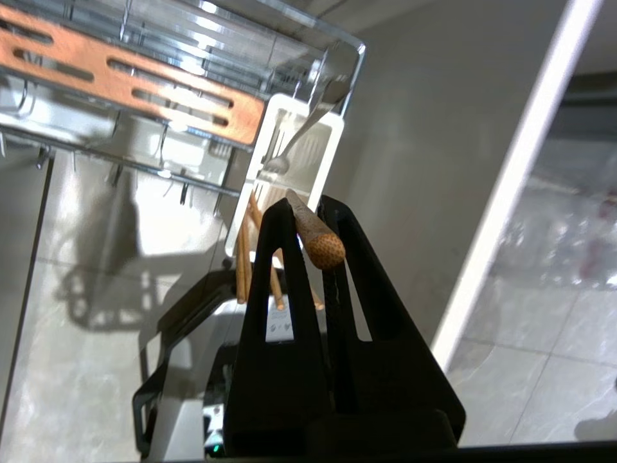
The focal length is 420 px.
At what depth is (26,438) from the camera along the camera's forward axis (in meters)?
0.959

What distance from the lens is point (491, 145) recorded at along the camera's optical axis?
25.4 cm

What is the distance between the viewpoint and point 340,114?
15.70 inches

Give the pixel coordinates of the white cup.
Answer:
(290, 168)

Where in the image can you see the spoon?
[303, 129]

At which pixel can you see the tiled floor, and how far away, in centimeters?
(84, 302), 92.5 centimeters

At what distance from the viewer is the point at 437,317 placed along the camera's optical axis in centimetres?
26.0

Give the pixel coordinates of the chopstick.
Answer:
[315, 234]

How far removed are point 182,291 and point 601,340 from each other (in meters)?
1.330

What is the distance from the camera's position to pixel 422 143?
31.8 centimetres

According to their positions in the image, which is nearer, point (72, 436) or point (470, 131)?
point (470, 131)

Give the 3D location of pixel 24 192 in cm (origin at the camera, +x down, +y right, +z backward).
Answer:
(-6.4, -46.9, -65.5)

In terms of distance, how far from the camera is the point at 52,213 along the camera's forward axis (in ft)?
2.804

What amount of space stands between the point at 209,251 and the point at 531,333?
1007mm

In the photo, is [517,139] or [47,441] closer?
[517,139]

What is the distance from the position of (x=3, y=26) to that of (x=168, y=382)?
658 millimetres

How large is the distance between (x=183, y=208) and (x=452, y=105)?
75.8 cm

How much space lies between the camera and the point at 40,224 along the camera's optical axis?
85.1cm

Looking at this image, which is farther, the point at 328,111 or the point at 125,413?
the point at 125,413

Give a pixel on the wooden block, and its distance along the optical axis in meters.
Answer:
[78, 71], 0.327 meters

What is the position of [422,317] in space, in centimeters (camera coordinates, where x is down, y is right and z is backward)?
(5.5, 7.2, -27.3)

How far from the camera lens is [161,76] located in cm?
34.3
